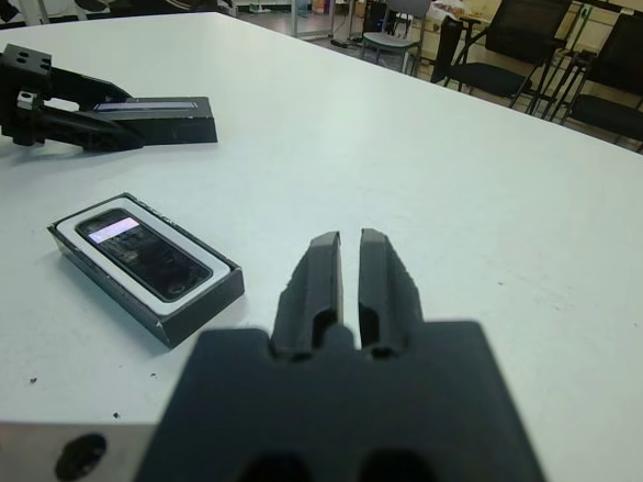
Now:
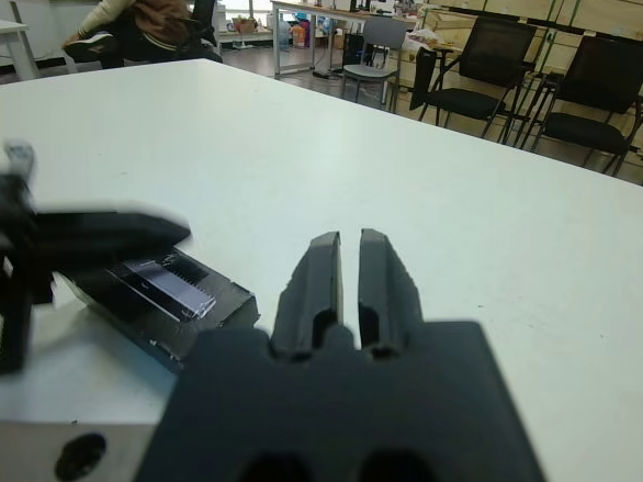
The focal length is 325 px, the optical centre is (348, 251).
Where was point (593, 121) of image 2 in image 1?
[622, 106]
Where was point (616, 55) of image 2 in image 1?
out of view
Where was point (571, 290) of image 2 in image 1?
[601, 272]
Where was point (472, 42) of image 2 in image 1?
[501, 14]
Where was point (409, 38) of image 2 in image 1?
[435, 7]
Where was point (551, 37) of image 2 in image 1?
[586, 13]
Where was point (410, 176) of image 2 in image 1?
[430, 143]
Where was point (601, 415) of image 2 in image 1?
[631, 408]
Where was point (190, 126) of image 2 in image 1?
[197, 80]
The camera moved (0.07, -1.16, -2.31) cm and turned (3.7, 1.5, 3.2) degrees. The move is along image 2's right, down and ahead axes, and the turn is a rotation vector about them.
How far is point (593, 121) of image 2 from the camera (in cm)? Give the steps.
Match in image 1: (622, 106)
Lens distortion: small
Without the rotation = (622, 106) rotated by (-3.7, -1.5, -3.2) degrees = (593, 119)
Shift in y = 119 − 121 = -2 px, too small to triangulate
Estimated depth ≈ 199.0 cm
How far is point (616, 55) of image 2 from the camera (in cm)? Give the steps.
Match in image 1: out of view, so can't triangulate
Estimated depth ≈ 177.3 cm
